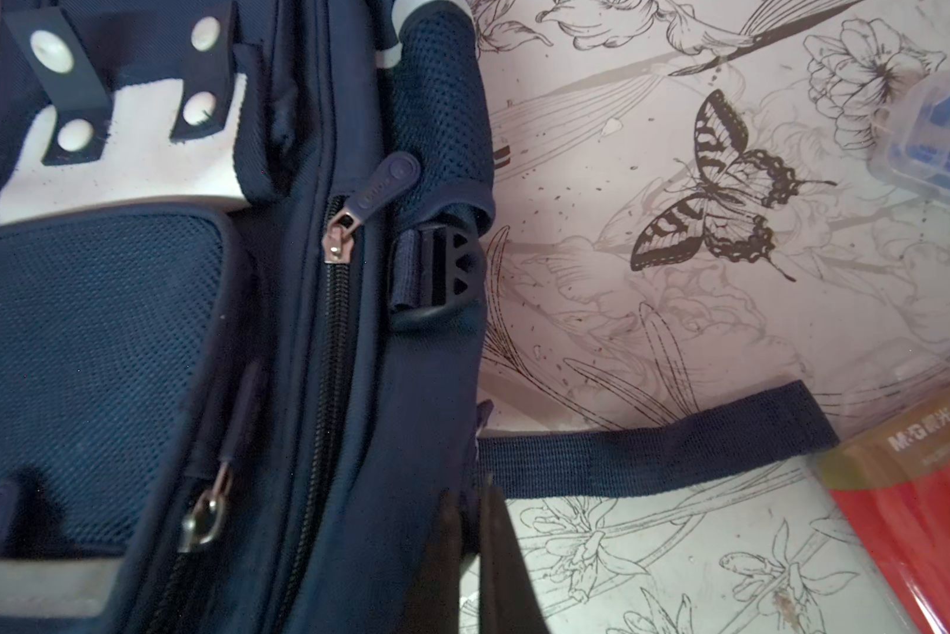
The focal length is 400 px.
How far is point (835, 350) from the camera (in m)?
0.164
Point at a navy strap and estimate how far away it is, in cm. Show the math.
Pixel: (773, 424)
Opposite edges: (493, 479), (826, 419)
Size in the image = sqrt((826 - 493)**2 + (479 - 419)**2) = 338 px
Real size ~ 13.3 cm
Depth = focal length * real size / size in the image = 400 * 13.3 / 338 = 15.7 cm
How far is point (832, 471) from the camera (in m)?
0.152
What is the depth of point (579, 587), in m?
0.163
